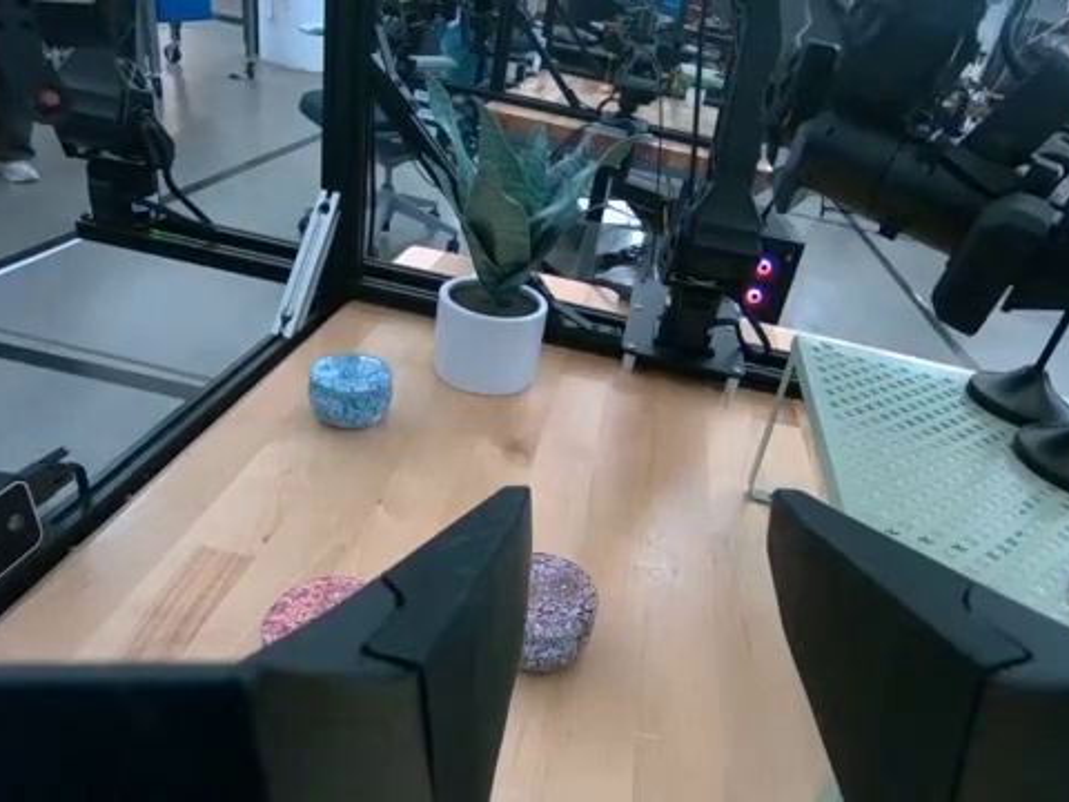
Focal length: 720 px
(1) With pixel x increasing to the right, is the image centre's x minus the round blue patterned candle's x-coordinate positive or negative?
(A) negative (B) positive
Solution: B
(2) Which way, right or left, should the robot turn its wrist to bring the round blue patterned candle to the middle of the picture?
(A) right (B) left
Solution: B
